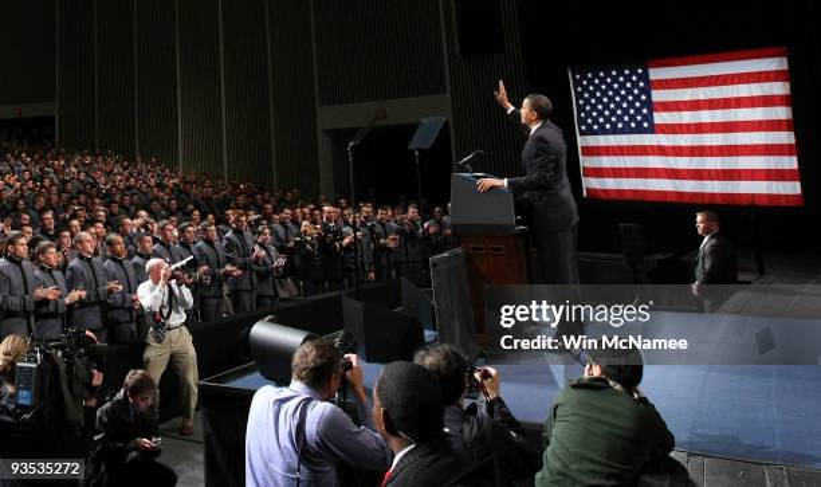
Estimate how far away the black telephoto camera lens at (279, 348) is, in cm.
297.1
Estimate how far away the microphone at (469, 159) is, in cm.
363.9
